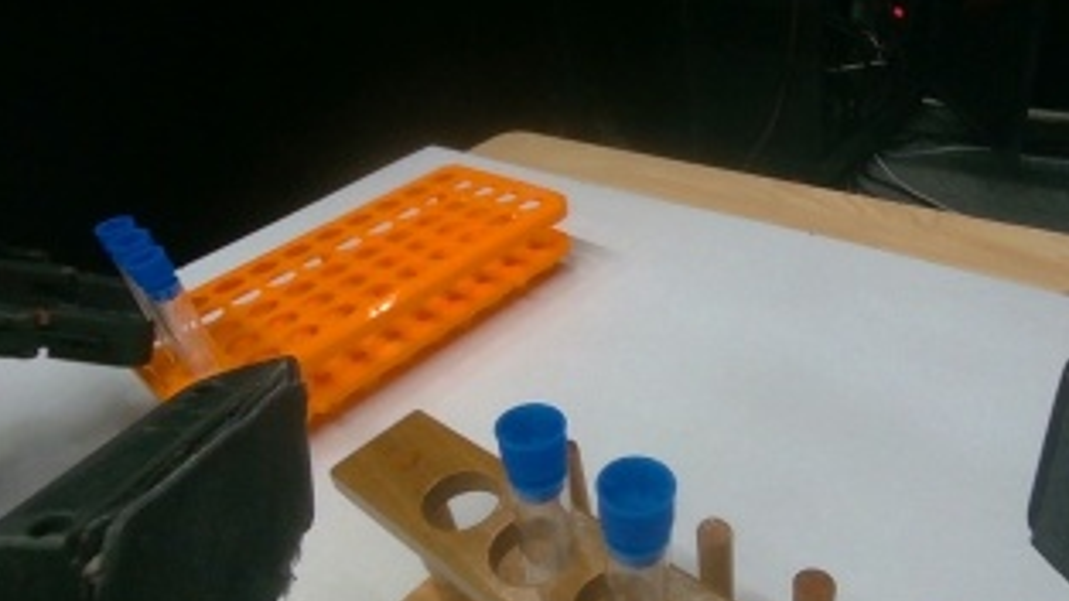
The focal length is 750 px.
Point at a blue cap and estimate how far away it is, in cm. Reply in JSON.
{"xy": [636, 479], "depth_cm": 15.2}
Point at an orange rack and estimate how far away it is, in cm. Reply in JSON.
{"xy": [370, 288], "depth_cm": 39.9}
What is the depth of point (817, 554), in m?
0.275
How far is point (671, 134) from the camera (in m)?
1.710
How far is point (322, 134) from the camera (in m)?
1.197
